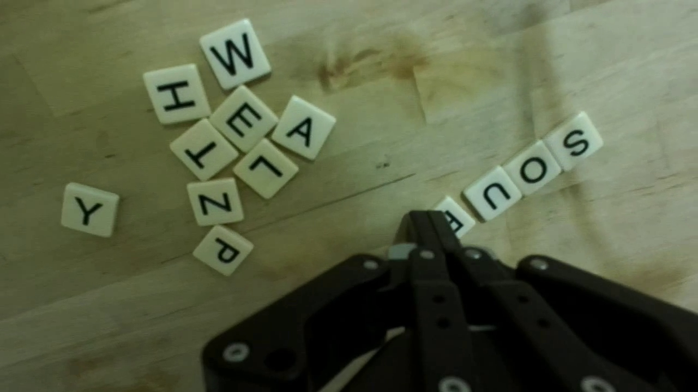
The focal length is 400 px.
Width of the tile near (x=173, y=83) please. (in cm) roughly 1.9cm
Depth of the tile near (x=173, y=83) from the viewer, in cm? roughly 14.2cm
